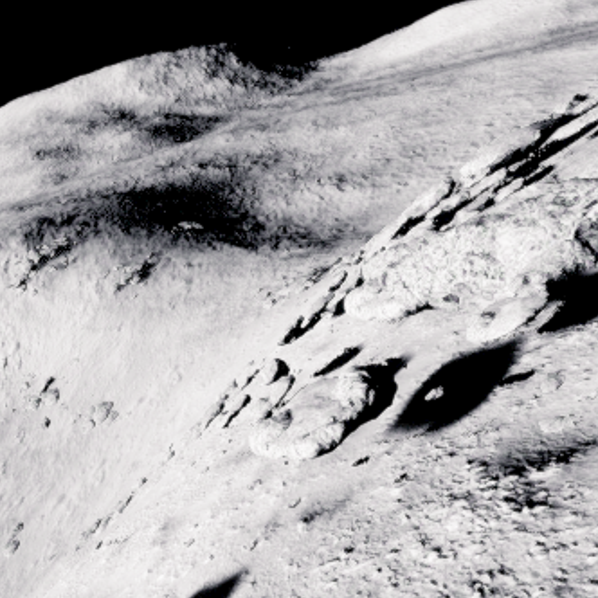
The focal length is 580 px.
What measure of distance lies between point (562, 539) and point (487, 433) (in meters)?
1.07

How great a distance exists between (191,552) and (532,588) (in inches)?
127

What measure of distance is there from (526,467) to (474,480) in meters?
0.28

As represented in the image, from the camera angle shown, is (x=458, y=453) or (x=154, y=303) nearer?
(x=458, y=453)

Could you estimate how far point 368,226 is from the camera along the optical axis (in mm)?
55117

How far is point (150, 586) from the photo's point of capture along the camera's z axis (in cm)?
447

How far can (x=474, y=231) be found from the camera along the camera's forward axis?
4.32 metres

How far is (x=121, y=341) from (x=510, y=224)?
48.7 metres

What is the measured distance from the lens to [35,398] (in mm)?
48489

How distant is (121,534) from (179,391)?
2968 centimetres

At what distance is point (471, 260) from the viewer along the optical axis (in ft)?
14.2

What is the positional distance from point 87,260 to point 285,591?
62.5 metres

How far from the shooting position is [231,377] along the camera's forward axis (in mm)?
29283

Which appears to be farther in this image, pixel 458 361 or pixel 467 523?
pixel 458 361

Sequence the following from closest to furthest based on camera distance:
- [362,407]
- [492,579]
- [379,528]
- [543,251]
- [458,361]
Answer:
1. [492,579]
2. [379,528]
3. [362,407]
4. [543,251]
5. [458,361]

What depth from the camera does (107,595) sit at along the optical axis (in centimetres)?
498

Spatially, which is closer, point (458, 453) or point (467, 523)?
point (467, 523)

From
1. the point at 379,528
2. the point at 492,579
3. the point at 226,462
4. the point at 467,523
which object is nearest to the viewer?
the point at 492,579

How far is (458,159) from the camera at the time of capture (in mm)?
66828

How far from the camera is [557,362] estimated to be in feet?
11.2

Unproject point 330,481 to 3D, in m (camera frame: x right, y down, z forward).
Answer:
(0.20, 1.26, 4.03)

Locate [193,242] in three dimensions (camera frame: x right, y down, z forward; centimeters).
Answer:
(-1165, -613, 6157)

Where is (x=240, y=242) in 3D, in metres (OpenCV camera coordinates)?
(-6.37, -5.92, 59.99)
